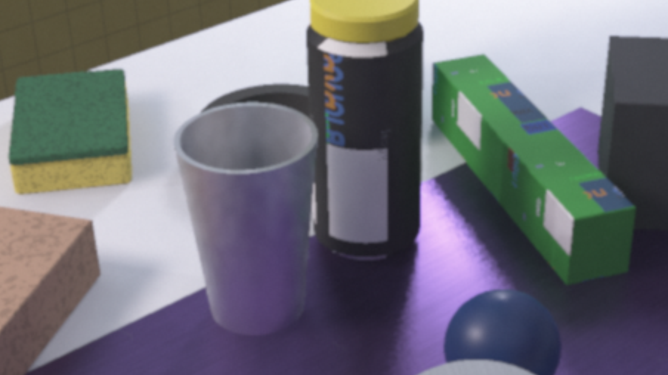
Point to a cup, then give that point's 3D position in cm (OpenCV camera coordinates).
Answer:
(250, 210), at (-4.1, 1.1, 63.1)

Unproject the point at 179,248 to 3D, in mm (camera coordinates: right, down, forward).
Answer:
(-91, 36, 756)

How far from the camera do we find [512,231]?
0.761m

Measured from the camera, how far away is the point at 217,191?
627 mm

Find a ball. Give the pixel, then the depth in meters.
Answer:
(504,332), 0.597 meters

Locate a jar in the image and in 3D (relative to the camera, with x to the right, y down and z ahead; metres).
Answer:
(365,114), at (0.017, -0.039, 0.683)

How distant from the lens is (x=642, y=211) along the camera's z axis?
75.2 cm

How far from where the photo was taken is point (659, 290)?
708mm

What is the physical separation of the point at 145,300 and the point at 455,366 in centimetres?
28.8

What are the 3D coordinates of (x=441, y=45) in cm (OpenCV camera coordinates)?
(8.1, -10.8, 98.3)

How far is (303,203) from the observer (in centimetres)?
64.9

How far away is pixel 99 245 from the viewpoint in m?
0.761

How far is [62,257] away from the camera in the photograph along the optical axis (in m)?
0.683

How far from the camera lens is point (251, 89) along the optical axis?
0.875 m
